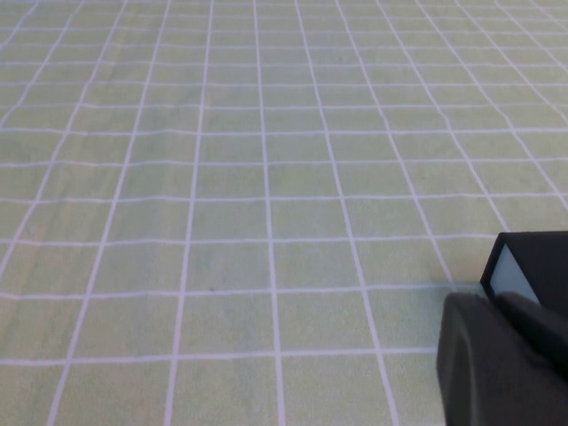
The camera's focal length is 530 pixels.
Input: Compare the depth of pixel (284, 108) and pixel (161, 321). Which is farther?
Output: Pixel (284, 108).
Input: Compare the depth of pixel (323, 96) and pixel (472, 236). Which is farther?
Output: Pixel (323, 96).
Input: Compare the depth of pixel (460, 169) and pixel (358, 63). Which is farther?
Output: Pixel (358, 63).
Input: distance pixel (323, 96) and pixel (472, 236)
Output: About 197 mm.
